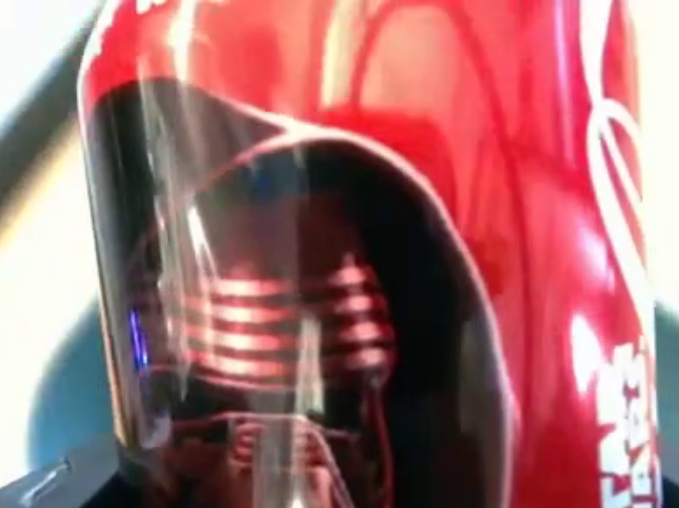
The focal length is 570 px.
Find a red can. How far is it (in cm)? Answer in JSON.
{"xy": [376, 302], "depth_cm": 6.3}
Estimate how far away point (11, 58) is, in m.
0.27
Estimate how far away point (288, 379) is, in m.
0.06
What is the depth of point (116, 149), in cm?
6.6
